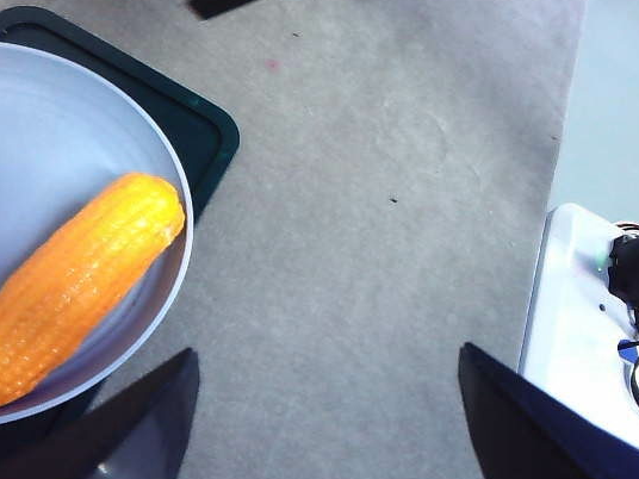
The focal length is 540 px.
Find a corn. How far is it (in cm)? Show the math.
Location: (44, 310)
Endpoints: (25, 262), (96, 325)
Span in the image = √((96 − 25)² + (325 − 262)²) = 95 px
Real span ≈ 4.4 cm
Depth = focal length × real span / span in the image = 540 × 4.4 / 95 = 25.0 cm
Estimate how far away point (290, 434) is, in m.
0.31
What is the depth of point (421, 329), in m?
0.36
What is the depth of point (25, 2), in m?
0.35
